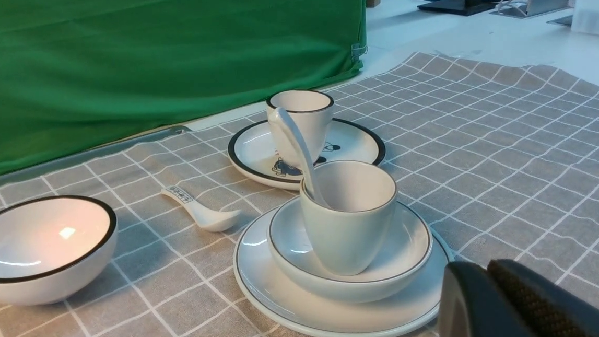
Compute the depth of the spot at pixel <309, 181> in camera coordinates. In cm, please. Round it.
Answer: 35 centimetres
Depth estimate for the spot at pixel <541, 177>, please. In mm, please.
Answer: 553 millimetres
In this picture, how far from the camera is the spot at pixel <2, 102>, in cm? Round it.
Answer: 54 centimetres
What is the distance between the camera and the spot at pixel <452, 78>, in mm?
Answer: 875 millimetres
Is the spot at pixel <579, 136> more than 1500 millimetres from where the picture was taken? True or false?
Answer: False
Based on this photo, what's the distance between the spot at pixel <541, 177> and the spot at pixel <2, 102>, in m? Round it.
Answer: 0.63 metres
